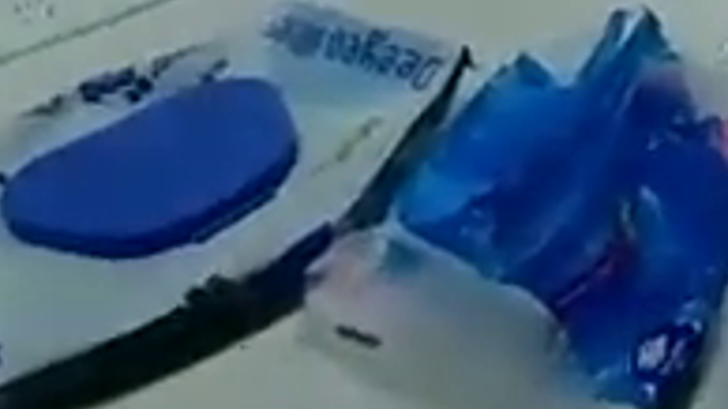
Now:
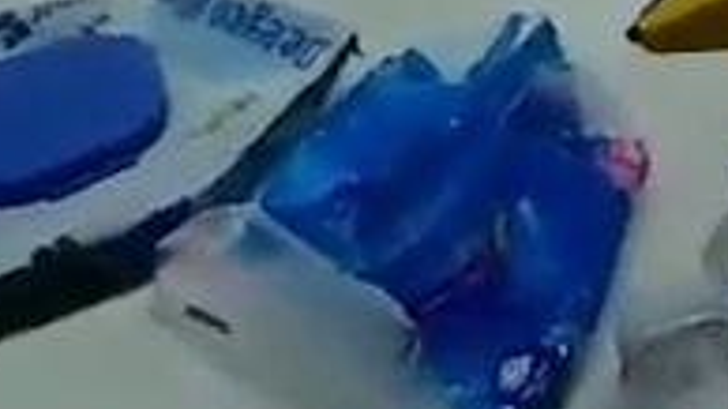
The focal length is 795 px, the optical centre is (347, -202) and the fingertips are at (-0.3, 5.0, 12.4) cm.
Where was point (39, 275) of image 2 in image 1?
[194, 314]
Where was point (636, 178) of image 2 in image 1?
out of view
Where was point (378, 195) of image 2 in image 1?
[510, 201]
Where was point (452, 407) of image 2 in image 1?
[598, 391]
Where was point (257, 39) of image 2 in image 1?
[373, 65]
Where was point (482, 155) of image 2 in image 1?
[602, 151]
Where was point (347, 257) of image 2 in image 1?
[487, 262]
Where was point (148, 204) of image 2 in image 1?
[289, 235]
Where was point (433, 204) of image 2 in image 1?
[562, 203]
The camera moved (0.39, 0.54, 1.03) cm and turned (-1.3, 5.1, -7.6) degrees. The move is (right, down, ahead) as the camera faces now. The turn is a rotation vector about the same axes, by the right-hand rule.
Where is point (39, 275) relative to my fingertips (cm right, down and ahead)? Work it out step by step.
Same point in image 1: (194, 314)
Lens distortion: too large to triangulate
Depth ≈ 16.8 cm
Right of the camera ≈ -8.0 cm
Down from the camera ≈ 12.4 cm
From the fingertips = (right, down, depth) - fingertips = (-8.0, 12.4, 16.8) - (-0.3, 5.0, 12.4) = (-7.7, 7.4, 4.4) cm
Is that point where the fingertips would close? no
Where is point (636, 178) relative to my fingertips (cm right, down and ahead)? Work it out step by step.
Same point in image 1: out of view, so can't triangulate
Depth ≈ 21.7 cm
Right of the camera ≈ 9.1 cm
Down from the camera ≈ 11.9 cm
From the fingertips = (right, down, depth) - fingertips = (9.1, 11.9, 21.7) - (-0.3, 5.0, 12.4) = (9.4, 6.9, 9.3) cm
Is that point where the fingertips would close? no
